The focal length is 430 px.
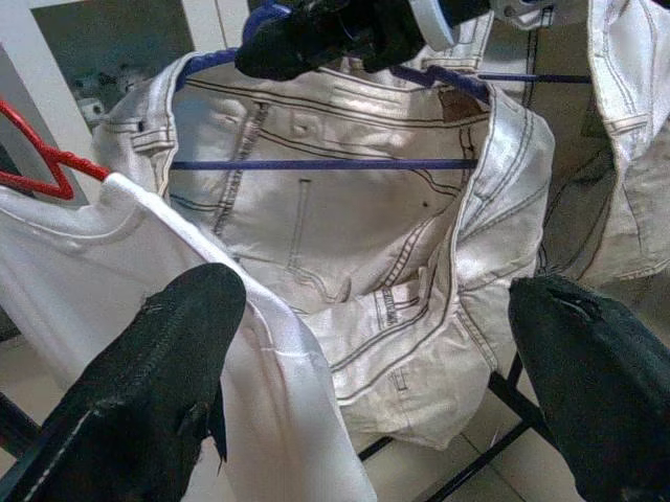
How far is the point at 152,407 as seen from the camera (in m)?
0.063

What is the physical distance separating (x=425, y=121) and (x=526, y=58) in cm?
14.7

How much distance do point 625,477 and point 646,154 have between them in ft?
1.287

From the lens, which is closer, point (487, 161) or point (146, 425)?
point (146, 425)

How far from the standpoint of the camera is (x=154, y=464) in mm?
65

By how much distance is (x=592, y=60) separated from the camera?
1.113 ft

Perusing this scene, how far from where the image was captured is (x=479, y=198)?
25.8cm

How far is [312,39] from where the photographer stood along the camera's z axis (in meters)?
0.224

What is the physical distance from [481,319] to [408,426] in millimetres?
120

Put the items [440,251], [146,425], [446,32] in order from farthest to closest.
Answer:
[440,251]
[446,32]
[146,425]

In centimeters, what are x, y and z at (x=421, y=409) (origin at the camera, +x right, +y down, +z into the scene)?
(7.1, 13.4, 36.4)

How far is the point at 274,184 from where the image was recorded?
0.355 m

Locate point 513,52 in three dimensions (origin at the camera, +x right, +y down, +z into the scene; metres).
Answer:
(0.163, -0.186, 0.396)

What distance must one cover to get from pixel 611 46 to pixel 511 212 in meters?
0.193

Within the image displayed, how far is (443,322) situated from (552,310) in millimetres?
187

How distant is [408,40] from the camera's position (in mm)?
209

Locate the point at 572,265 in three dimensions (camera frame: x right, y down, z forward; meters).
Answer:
(0.227, 0.012, 0.414)

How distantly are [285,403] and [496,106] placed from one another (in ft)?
0.670

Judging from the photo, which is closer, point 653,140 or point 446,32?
point 446,32

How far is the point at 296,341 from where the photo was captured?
0.590 feet

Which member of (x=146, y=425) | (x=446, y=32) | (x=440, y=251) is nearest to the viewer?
(x=146, y=425)

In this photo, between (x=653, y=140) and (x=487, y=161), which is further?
(x=653, y=140)

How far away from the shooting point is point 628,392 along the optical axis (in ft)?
0.207
